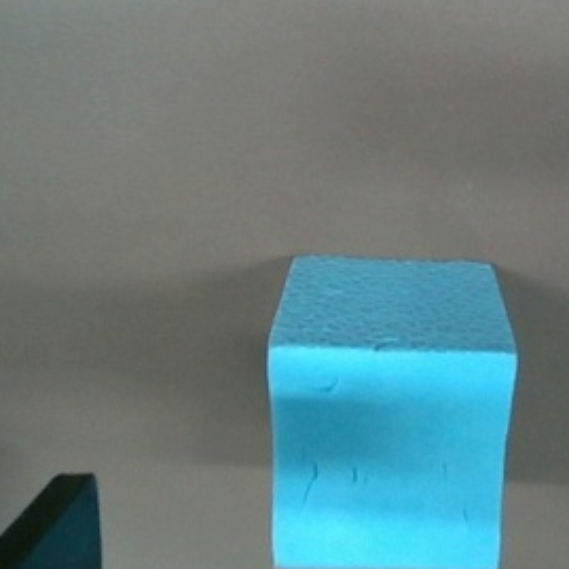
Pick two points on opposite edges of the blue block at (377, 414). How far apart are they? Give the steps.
True size ≈ 5.5 cm
Opposite edges: (274, 412), (509, 417)
Apparent size = sqrt((509 - 274)^2 + (417 - 412)^2) = 235 px
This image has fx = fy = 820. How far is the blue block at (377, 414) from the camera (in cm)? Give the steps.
Distance = focal length * true size / apparent size = 820 * 5.5 / 235 = 19.2 cm
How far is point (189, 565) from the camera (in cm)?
27.6
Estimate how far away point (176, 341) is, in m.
0.25
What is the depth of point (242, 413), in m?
0.26
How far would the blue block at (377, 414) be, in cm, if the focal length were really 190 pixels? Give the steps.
Distance = focal length * true size / apparent size = 190 * 5.5 / 235 = 4.4 cm
